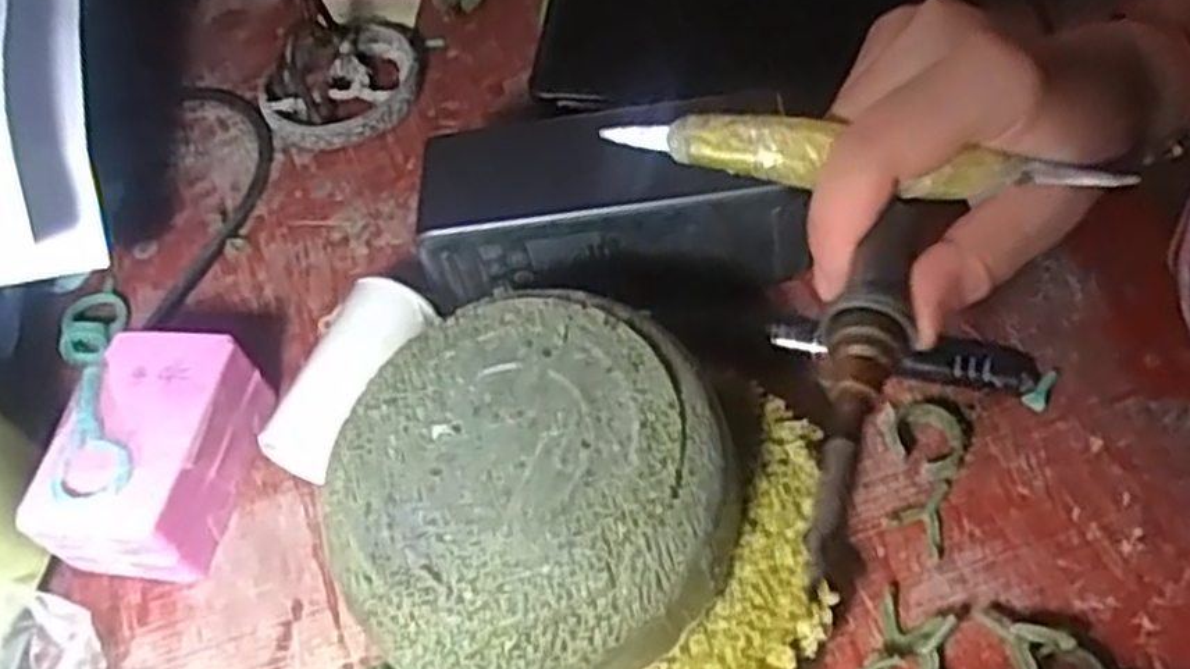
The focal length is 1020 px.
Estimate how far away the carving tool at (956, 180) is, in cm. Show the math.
Edge pixels: (599, 129), (1137, 184)
Actual span across the line of sight: about 15.5 cm
Apparent span = sqrt((1137 - 599)^2 + (184 - 129)^2) = 541 px
Distance from the camera = focal length * actual span / apparent span = 1020 * 15.5 / 541 = 29.2 cm
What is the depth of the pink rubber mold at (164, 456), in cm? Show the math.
Edge pixels: (206, 332), (97, 574)
Actual span across the line of sight: about 8.4 cm
Apparent span = sqrt((206 - 97)^2 + (574 - 332)^2) = 265 px
Distance from the camera = focal length * actual span / apparent span = 1020 * 8.4 / 265 = 32.3 cm
